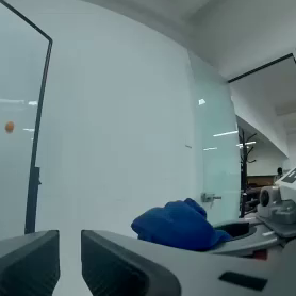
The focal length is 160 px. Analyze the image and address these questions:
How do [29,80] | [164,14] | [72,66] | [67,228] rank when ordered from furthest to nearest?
1. [164,14]
2. [72,66]
3. [67,228]
4. [29,80]

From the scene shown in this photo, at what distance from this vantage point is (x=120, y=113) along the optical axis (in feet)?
3.342

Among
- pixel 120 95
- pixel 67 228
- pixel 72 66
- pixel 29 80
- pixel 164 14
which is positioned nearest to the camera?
pixel 29 80

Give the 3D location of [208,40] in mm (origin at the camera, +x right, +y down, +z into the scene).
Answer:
(846, -1295, 1939)

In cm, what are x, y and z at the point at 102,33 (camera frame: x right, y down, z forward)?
(-27.0, -88.3, 106.2)

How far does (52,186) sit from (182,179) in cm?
98.1

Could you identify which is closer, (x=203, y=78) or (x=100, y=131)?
(x=100, y=131)

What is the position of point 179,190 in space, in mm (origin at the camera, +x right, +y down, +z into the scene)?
(249, 316, 1287)

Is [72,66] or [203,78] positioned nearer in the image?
[72,66]

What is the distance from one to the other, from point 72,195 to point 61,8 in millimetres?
1352

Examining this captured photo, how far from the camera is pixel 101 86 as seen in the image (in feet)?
3.148

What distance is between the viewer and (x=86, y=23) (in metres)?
0.986

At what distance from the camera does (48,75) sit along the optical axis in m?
0.738

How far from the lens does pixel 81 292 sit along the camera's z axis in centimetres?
66.9

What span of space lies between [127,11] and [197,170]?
63.41 inches

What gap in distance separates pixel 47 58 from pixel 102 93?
0.453m

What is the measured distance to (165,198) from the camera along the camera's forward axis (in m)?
1.177

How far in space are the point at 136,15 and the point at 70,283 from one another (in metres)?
2.232

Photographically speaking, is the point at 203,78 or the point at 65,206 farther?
the point at 203,78

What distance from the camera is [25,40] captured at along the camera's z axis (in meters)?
0.401

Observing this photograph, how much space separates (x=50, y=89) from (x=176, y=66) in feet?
4.063

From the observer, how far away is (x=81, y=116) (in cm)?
83.3

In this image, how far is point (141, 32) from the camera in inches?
53.65
